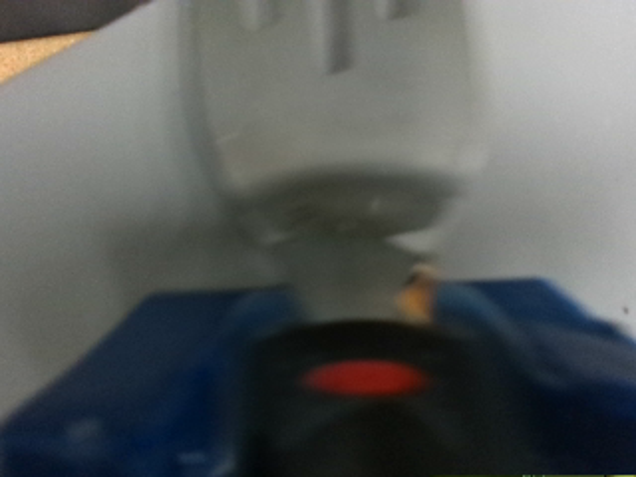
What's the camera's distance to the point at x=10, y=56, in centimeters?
It's 36.9 cm away.
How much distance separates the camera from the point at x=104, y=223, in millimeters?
That's 90 mm.
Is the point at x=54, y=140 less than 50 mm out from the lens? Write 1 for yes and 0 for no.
0
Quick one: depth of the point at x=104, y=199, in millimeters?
Roughly 91 mm from the viewpoint.
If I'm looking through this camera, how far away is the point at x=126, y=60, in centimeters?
Somewhere near 9.5 cm.
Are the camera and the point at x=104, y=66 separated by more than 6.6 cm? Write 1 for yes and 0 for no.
1
